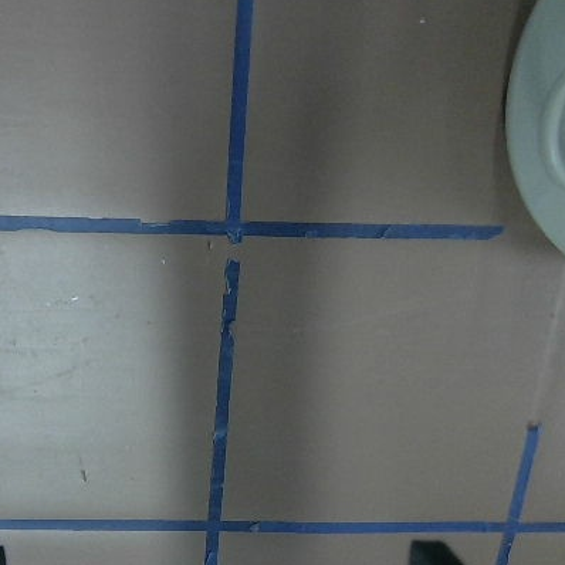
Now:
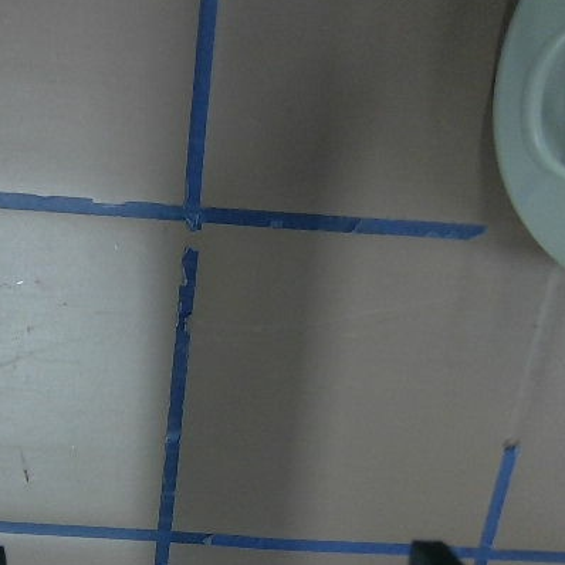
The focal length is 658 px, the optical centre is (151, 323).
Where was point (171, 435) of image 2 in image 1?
[218, 432]
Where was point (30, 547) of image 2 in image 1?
[88, 542]
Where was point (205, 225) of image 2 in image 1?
[245, 237]
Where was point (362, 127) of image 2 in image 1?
[388, 141]
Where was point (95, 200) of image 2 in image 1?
[143, 220]
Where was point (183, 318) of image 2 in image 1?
[227, 324]
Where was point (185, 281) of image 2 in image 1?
[228, 290]
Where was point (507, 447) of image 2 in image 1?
[530, 428]
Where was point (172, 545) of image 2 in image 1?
[221, 534]
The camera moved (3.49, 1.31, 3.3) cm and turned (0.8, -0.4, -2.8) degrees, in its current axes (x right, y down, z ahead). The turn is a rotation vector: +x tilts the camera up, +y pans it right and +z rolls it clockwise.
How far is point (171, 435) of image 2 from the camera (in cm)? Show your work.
Same point in image 1: (218, 432)
Lens distortion: small
With the camera's turn undone = (218, 432) rotated by (-0.8, 0.4, 2.8) degrees = (217, 445)
Disparity in x = 217 - 171 = 46 px
Pixels from centre = 217 - 151 = 66 px
Depth = (focal length * move right - pixels from centre * move ahead) / disparity = (658 * 3.49 - 66 * 3.3) / 46 = (2296.42 - 217.8) / 46 = 2078.62 / 46 = 45.2 cm
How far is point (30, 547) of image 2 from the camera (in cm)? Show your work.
Same point in image 1: (88, 542)
Lens distortion: small
With the camera's turn undone = (88, 542) rotated by (-0.8, 0.4, 2.8) degrees = (81, 549)
Disparity in x = 81 - 30 = 51 px
Pixels from centre = 81 - 151 = -70 px
Depth = (focal length * move right - pixels from centre * move ahead) / disparity = (658 * 3.49 - (-70) * 3.3) / 51 = (2296.42 - (-231)) / 51 = 2527.42 / 51 = 49.6 cm
